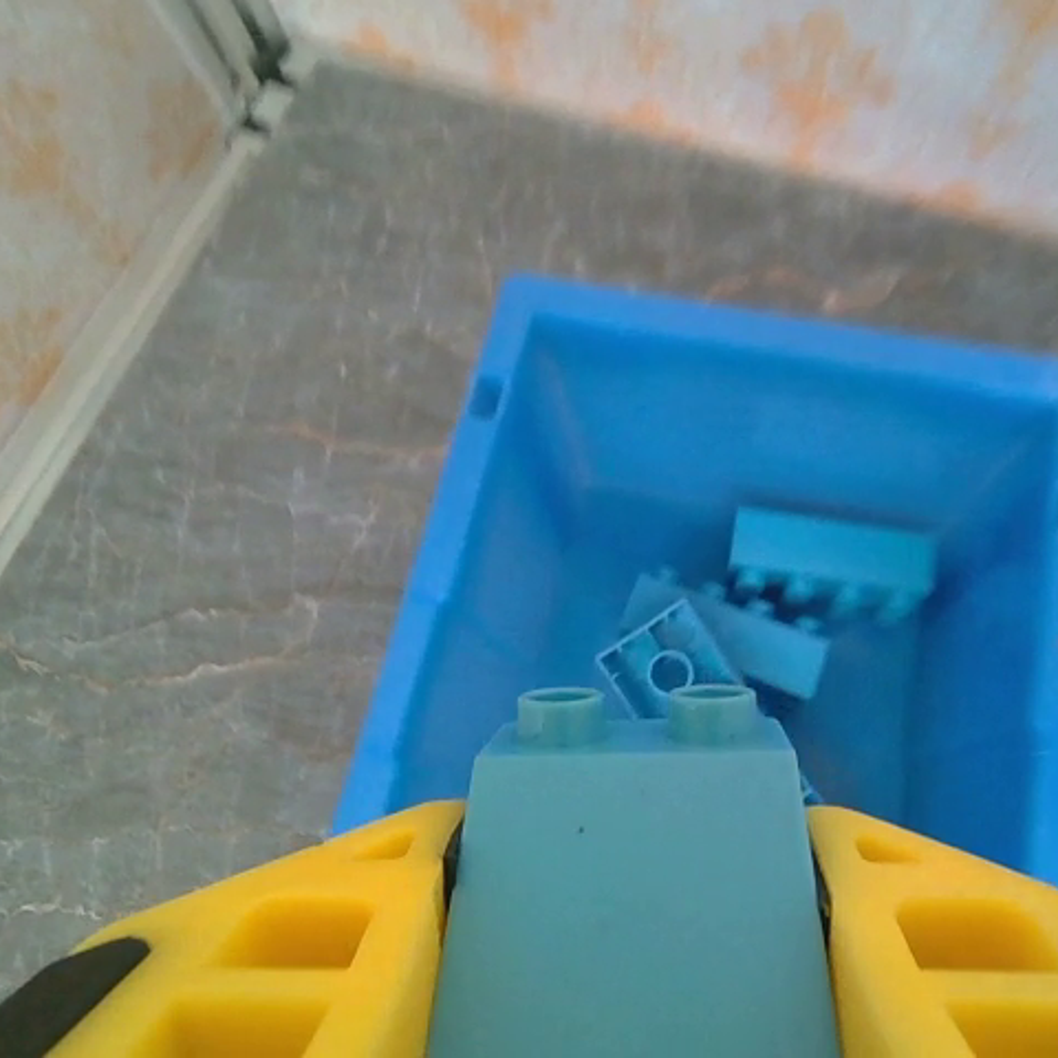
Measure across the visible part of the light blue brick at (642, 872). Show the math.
Actual size ~ 3.0 cm
Endpoints: (459, 872), (812, 872)
Size in pixels = 812 - 459 = 353 px
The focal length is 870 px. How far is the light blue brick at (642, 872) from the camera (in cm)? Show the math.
Depth = focal length * actual size / size in pixels = 870 * 3.0 / 353 = 7.4 cm
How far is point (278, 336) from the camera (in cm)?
36.0
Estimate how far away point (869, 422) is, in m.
0.230
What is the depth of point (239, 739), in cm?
30.5
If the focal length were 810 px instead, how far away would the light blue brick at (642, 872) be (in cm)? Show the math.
Depth = focal length * actual size / size in pixels = 810 * 3.0 / 353 = 6.9 cm
